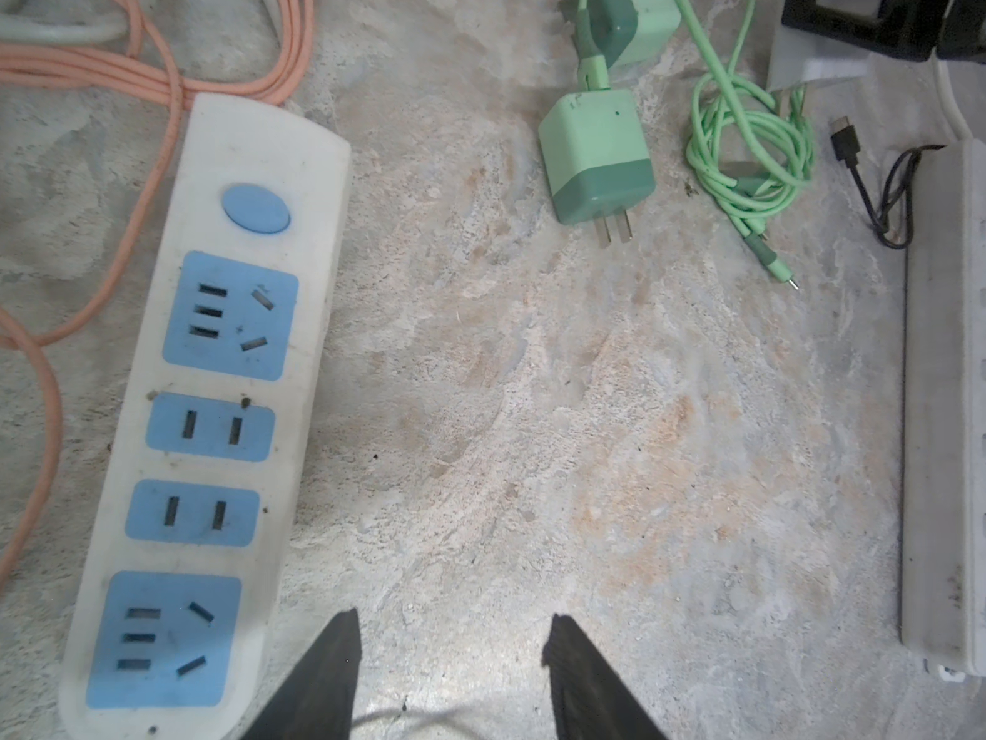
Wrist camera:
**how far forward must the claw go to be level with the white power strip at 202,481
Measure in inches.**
Roughly 1.6 in

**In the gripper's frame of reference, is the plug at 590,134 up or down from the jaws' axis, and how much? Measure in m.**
0.099 m up

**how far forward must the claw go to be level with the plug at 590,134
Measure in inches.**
Roughly 5.9 in

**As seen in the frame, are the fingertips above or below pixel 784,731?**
Above

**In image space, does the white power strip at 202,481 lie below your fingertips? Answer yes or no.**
No

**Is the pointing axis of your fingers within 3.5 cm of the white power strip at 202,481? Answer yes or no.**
No

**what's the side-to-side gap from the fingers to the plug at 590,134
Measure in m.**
0.061 m right

